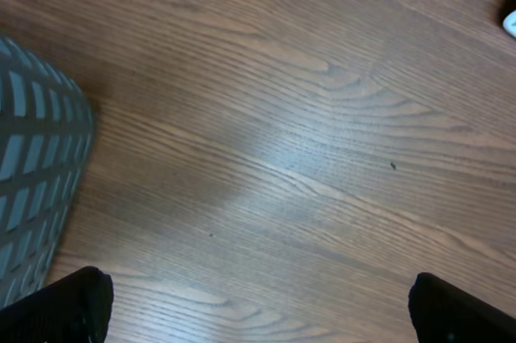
[request] Shift needed to aim at the grey basket at (20, 122), excluding any forward motion?
a. 4.9 inches to the left / 1.0 inches up
b. 4.9 inches to the right / 1.0 inches down
c. 4.9 inches to the left / 1.0 inches down
d. 4.9 inches to the right / 1.0 inches up
[reply] a.
[request] How far off is the grey basket at (20, 122) from whoever took this picture?
a. 3.4 inches
b. 6.4 inches
[reply] b.
